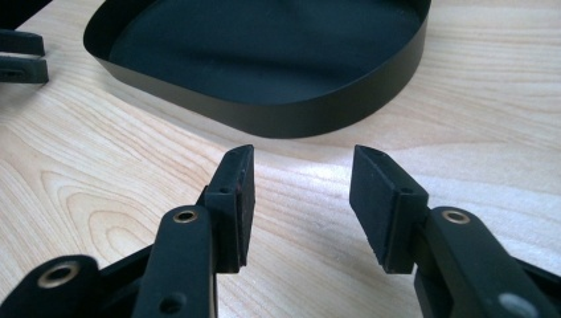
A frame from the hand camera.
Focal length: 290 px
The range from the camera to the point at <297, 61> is 0.194 meters.
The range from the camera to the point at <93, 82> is 0.264 meters.
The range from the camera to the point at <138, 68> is 0.250 meters.
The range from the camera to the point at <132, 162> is 0.192 meters.
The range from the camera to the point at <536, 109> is 0.133 meters.
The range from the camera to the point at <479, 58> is 0.157 meters.
